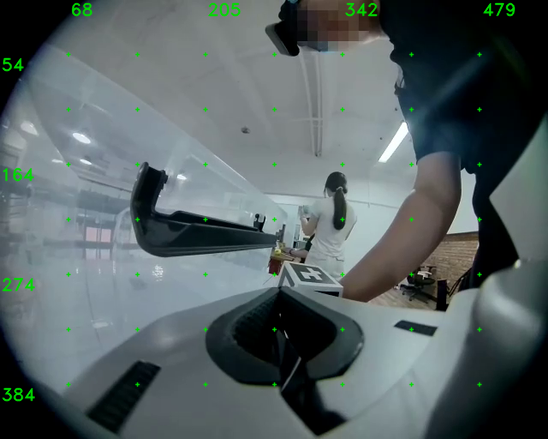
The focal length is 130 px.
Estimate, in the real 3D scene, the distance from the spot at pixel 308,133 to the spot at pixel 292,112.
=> 0.76m
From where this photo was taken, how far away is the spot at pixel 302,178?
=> 3.68m
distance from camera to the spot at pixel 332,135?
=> 2.72m
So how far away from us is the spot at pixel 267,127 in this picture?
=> 2.87m
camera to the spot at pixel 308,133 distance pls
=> 2.93m
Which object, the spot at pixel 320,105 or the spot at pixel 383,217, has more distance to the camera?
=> the spot at pixel 383,217
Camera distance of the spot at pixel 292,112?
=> 2.34m
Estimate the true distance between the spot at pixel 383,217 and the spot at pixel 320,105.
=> 3.17m
